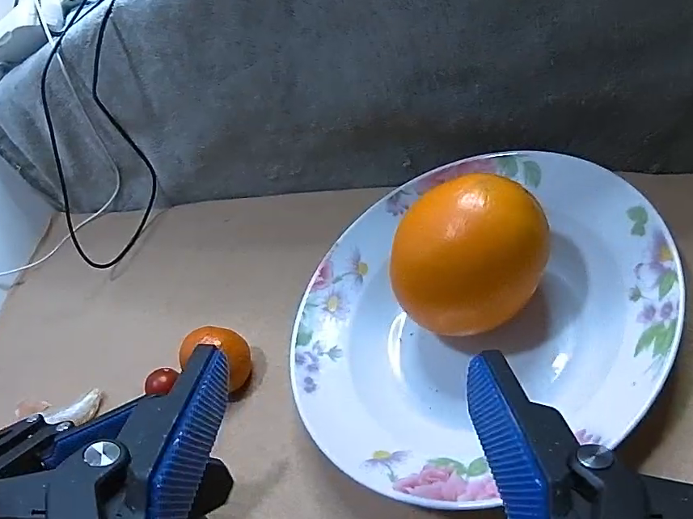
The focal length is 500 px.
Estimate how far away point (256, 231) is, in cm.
36.3
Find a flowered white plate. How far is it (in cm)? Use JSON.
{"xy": [657, 303], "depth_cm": 16.5}
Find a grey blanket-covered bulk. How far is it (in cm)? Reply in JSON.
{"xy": [503, 4], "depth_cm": 20.3}
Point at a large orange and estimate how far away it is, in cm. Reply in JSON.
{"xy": [471, 255], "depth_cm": 18.1}
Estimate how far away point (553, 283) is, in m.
0.216
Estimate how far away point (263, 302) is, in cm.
31.0
